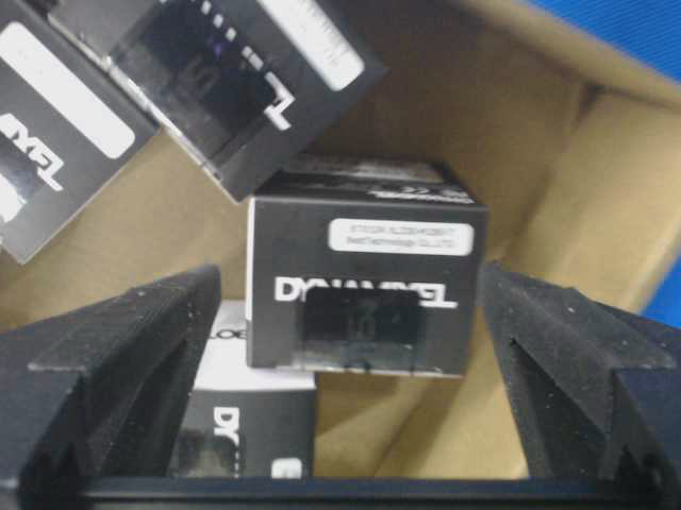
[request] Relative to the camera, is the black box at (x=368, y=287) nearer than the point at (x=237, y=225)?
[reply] Yes.
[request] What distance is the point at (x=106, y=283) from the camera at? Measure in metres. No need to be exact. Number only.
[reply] 0.23
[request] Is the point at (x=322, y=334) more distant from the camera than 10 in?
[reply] No.
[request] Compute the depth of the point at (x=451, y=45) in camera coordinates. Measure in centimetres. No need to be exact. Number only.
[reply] 21
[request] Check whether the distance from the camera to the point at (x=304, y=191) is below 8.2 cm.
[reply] No.
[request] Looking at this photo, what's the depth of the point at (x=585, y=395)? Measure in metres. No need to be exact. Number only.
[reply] 0.10
